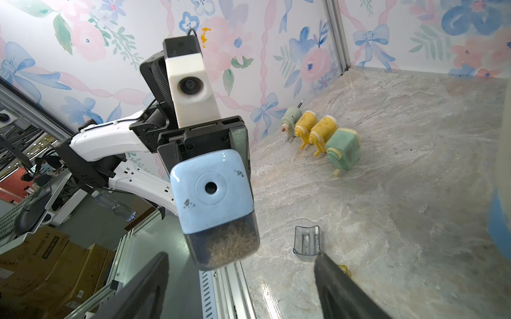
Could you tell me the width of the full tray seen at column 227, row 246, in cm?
about 2.9 centimetres

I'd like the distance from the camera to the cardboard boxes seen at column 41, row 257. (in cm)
about 159.6 centimetres

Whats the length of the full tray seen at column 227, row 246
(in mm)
about 50 millimetres

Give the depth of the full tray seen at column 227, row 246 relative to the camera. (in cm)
about 12.8 centimetres

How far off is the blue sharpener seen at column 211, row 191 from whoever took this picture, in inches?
about 5.0 inches

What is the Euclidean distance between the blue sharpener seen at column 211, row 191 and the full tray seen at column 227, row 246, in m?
about 0.039 metres

